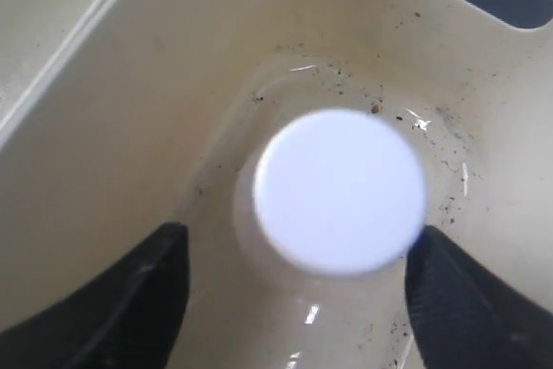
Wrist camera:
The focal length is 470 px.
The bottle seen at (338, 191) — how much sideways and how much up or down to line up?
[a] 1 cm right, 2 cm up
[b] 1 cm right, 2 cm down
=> a
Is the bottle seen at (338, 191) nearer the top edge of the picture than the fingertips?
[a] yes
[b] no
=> a
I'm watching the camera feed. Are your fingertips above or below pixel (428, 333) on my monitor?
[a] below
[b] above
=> b
